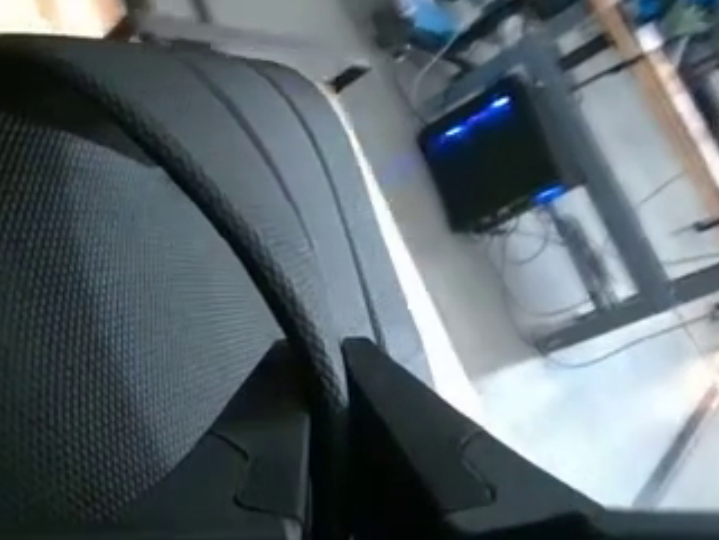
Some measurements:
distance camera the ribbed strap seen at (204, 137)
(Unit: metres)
It's about 0.096m away.
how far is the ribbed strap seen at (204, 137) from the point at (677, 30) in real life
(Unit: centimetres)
323.4cm
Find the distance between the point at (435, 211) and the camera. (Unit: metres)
2.930m from the camera.
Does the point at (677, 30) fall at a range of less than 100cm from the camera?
No.
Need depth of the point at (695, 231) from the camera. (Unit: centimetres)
The camera is 299.0cm from the point at (695, 231).
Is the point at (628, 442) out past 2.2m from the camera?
Yes.
